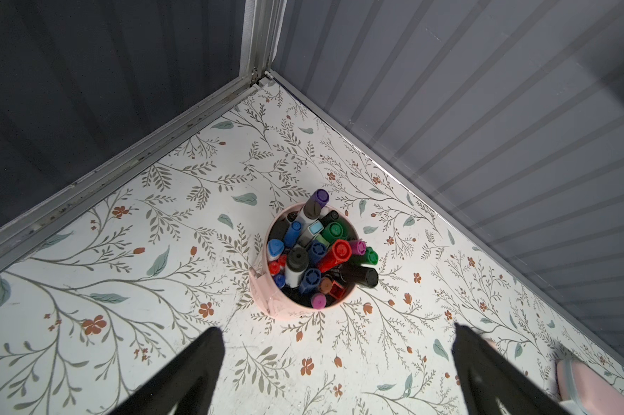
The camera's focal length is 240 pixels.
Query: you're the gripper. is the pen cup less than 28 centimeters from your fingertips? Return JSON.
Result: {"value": true}
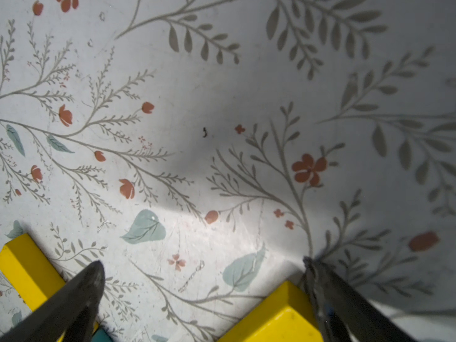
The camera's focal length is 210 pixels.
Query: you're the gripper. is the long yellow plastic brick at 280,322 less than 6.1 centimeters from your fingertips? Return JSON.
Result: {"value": true}
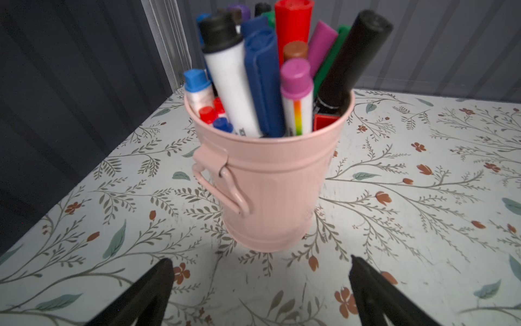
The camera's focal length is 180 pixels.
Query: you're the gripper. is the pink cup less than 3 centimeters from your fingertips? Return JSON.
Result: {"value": false}
